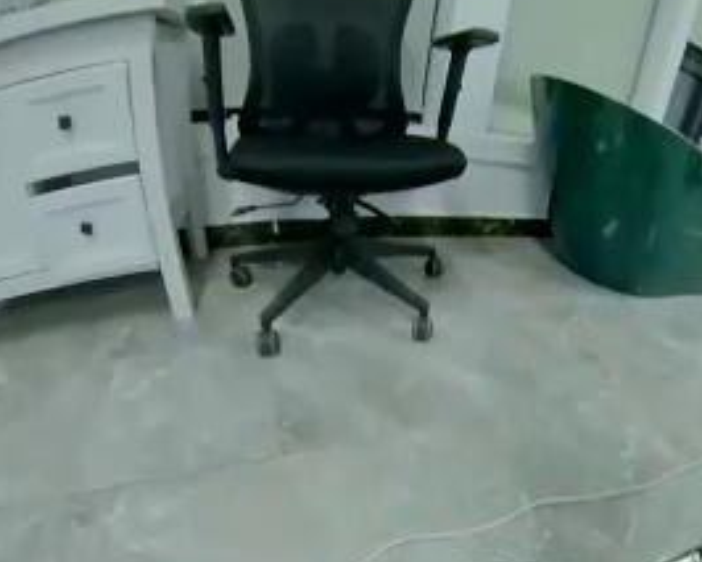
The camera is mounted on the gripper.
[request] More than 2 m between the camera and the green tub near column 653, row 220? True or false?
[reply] False.
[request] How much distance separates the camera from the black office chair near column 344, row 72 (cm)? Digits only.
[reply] 120.7
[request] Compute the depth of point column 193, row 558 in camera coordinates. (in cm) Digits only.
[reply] 54.7
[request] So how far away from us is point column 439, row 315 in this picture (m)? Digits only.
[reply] 1.138
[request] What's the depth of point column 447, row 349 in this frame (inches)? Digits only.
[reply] 38.9
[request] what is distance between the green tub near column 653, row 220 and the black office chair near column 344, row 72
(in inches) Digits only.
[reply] 41.3
